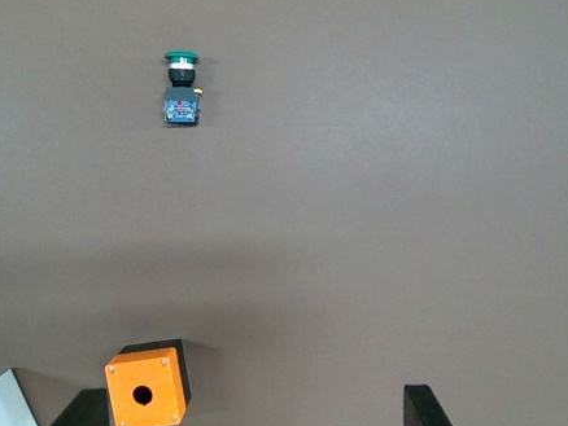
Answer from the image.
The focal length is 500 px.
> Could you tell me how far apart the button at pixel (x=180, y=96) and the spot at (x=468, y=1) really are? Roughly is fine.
around 341 millimeters
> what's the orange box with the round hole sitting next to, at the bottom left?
a black gripper finger
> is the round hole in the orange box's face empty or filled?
empty
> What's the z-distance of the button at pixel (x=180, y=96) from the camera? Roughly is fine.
around 549 millimeters
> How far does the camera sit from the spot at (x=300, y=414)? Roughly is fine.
around 608 millimeters
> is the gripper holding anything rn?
No, there's nothing held between the gripper fingers.
